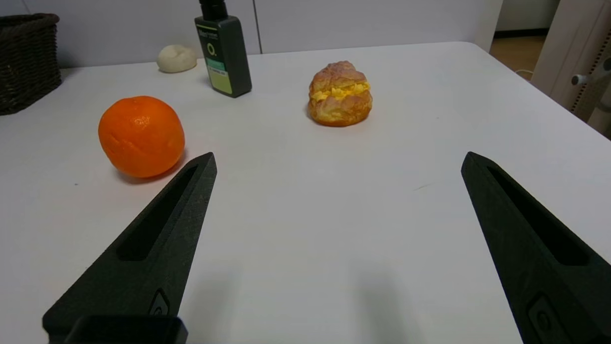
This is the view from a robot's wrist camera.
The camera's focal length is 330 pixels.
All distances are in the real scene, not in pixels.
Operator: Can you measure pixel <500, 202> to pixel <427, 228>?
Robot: 15 centimeters
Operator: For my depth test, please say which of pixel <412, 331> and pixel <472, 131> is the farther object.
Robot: pixel <472, 131>
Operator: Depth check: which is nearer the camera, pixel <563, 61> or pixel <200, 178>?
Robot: pixel <200, 178>
